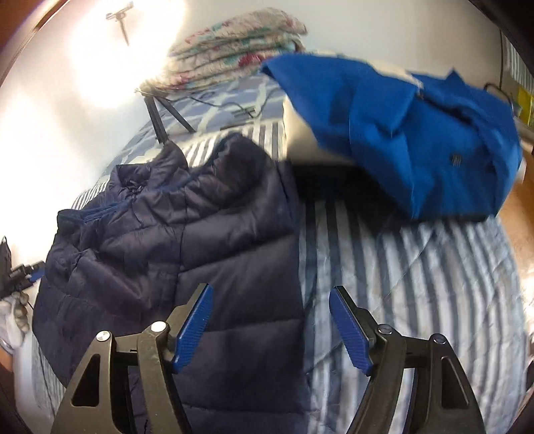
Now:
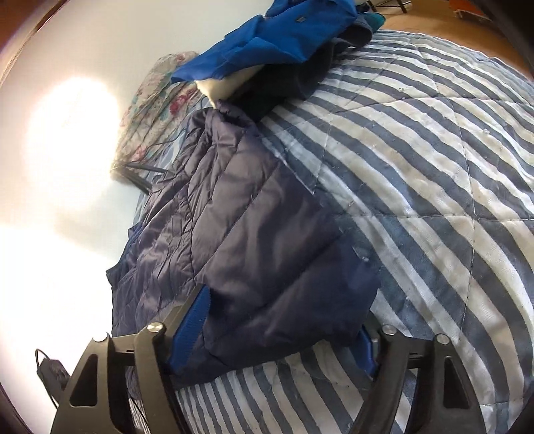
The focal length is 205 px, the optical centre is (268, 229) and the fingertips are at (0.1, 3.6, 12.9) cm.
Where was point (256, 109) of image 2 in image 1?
[320, 183]
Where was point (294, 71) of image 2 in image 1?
[393, 210]
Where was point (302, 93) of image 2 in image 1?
[379, 232]
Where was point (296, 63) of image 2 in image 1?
[406, 213]
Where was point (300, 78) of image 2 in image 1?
[390, 218]
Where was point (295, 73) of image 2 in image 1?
[392, 211]
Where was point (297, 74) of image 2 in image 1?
[392, 214]
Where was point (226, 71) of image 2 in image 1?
[333, 143]
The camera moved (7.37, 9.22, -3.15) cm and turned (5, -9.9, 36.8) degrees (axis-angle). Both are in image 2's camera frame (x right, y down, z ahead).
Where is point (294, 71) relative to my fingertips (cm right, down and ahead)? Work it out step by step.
In image 1: (393, 210)
Lens distortion: large, but it has little effect on this depth
Without the rotation = (393, 210) rotated by (-5, 9.9, -36.8) degrees = (405, 136)
Shift in x = 405 - 294 = 111 px
Pixels from centre = 405 - 268 = 137 px
Depth = (focal length * move right - pixels from centre * move ahead) / shift = (205 * 7.37 - 137 * (-3.15)) / 111 = (1510.85 - (-431.55)) / 111 = 1942.4 / 111 = 17.5 cm
Right of the camera ~ 2.8 cm
Down from the camera ~ -17.3 cm
From the fingertips = (right, down, depth) - fingertips = (2.8, -17.3, 17.5) - (0.1, 3.6, 12.9) = (2.7, -20.9, 4.6) cm
Would the fingertips close on that exact spot? no
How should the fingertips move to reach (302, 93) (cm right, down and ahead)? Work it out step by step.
In image 1: (379, 232)
Lens distortion: large, but it has little effect on this depth
Without the rotation = (379, 232) rotated by (-5, 9.9, -36.8) degrees = (408, 164)
Shift in x = 408 - 302 = 106 px
Pixels from centre = 408 - 268 = 140 px
Depth = (focal length * move right - pixels from centre * move ahead) / shift = (205 * 7.37 - 140 * (-3.15)) / 106 = (1510.85 - (-441)) / 106 = 1951.85 / 106 = 18.4 cm
Right of the camera ~ 3.6 cm
Down from the camera ~ -14.6 cm
From the fingertips = (right, down, depth) - fingertips = (3.6, -14.6, 18.4) - (0.1, 3.6, 12.9) = (3.5, -18.2, 5.5) cm
Would the fingertips close on that exact spot? no
